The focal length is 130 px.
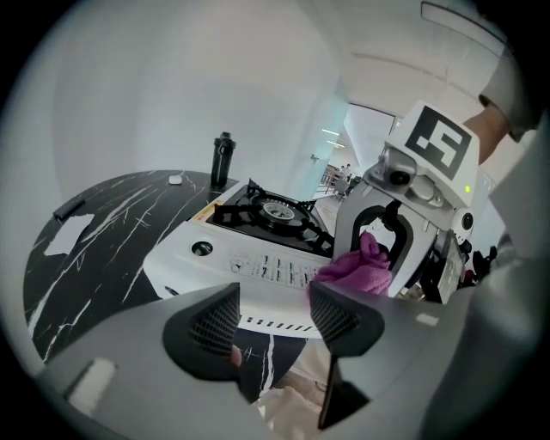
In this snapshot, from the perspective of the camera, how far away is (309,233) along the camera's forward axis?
229mm

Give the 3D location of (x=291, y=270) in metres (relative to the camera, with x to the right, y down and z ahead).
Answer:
(0.019, 0.057, 0.141)

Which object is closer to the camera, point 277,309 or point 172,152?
point 277,309

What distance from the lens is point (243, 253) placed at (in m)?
0.141

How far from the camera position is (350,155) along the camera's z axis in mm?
3119

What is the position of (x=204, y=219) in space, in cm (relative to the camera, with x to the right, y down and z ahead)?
(-10.1, -0.1, 17.3)

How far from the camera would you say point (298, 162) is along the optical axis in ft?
5.672

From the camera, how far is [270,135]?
1142 millimetres

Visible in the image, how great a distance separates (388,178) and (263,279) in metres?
0.150

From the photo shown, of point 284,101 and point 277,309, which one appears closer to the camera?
point 277,309

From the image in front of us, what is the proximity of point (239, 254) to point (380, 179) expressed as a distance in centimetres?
16.4

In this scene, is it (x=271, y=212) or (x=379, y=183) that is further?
(x=271, y=212)

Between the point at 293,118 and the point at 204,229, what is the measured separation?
1.563 metres

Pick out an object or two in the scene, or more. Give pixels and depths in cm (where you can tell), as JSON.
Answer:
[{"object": "dark bottle", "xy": [223, 160], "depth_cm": 47.0}, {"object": "cloth", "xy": [356, 268], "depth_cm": 10.0}, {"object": "white paper scrap", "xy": [69, 234]}]

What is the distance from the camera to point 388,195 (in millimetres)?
105

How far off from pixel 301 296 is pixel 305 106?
179.6 cm

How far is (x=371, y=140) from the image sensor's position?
232.9 centimetres

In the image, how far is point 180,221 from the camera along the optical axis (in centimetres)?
26.4
